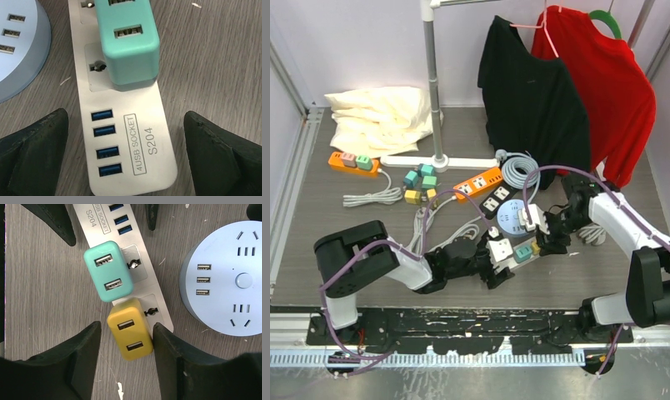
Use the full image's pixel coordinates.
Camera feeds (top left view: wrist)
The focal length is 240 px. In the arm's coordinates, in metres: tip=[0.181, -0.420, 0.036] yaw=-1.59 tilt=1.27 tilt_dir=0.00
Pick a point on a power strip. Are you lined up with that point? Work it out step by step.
Power strip: pixel (133, 145)
Spot straight below the gripper: (125, 115)
Gap right in the picture ≈ 0.005 m
Gap up in the picture ≈ -0.021 m
Picture right, in the arm's axes = (cos(yaw), sin(yaw)) = (cos(-1.59), sin(-1.59)) = (-0.019, -1.000)
Picture up, in the arm's axes = (-sin(yaw), cos(yaw)) = (1.000, -0.019)
Move = gap right × picture right + gap up × picture up = 0.005 × (-0.019, -1.000) + (-0.021) × (1.000, -0.019) = (-0.021, -0.005) m
New position = tip + move = (0.181, -0.420) + (-0.021, -0.005) = (0.160, -0.425) m
Distance to move = √((-0.021)² + (-0.005)²) = 0.022 m
Lined up (within 0.02 m)? 0.022 ≥ 0.02, so no
